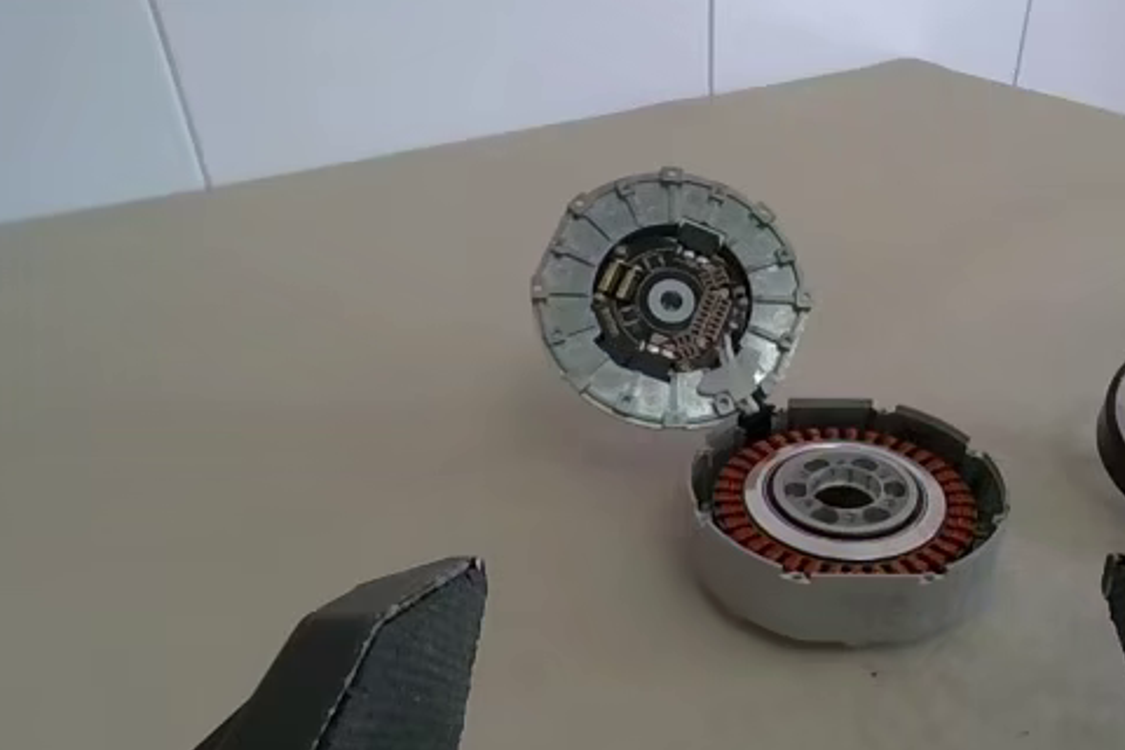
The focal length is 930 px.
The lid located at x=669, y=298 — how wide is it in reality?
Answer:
8.4 centimeters
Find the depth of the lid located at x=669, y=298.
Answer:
29.6 centimeters
